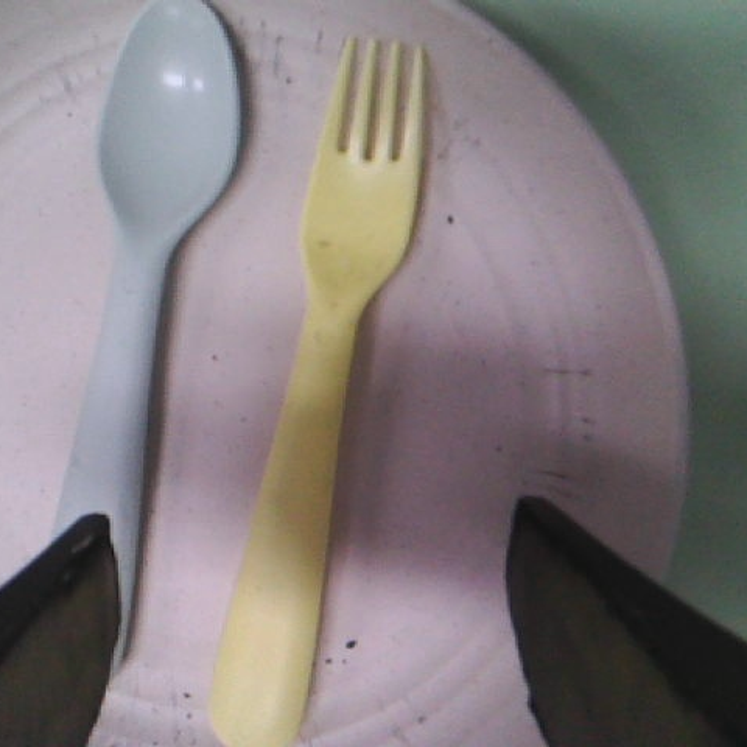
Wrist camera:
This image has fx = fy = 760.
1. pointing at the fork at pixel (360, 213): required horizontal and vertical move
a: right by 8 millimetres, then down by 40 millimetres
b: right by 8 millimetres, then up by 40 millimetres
b: right by 8 millimetres, then up by 40 millimetres
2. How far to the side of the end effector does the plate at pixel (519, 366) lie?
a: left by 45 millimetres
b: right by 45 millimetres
b: right by 45 millimetres
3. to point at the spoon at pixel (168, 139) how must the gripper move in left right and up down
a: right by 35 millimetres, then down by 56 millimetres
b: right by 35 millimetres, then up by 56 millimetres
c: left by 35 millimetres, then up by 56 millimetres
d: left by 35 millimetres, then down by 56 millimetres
c: left by 35 millimetres, then up by 56 millimetres
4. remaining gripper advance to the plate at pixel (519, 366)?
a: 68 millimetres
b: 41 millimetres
a: 68 millimetres
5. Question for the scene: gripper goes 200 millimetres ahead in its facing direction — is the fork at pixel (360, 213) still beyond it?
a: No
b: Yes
a: No
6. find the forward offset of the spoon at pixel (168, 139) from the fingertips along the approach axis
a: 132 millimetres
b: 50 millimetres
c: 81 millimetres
c: 81 millimetres
